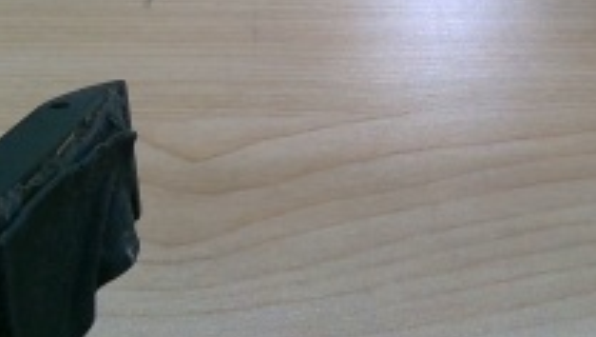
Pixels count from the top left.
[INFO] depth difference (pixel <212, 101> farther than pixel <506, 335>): 43 millimetres
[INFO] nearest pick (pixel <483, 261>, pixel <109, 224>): pixel <109, 224>
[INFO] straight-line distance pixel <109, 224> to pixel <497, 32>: 148 millimetres
